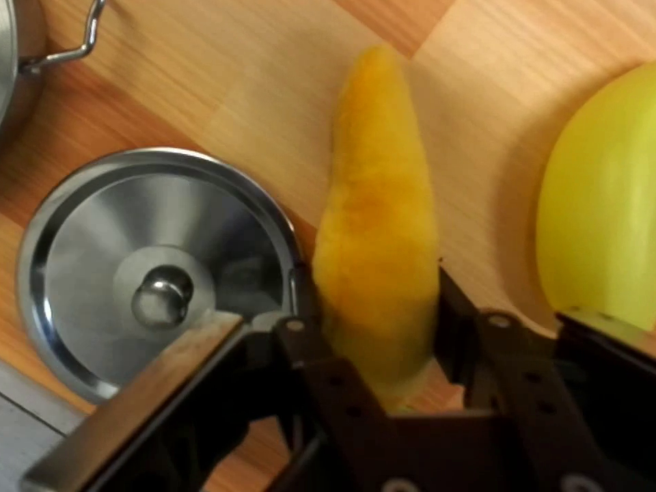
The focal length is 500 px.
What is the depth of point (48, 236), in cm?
17.1
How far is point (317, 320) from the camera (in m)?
0.13
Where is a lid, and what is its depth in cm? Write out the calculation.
Location: (158, 243)
Edge pixels: (22, 316), (272, 200)
Span in the image = sqrt((272 - 22)^2 + (316 - 200)^2) = 276 px
Physical span ≈ 9.7 cm
Depth = focal length * physical span / span in the image = 500 * 9.7 / 276 = 17.6 cm
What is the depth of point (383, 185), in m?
0.14
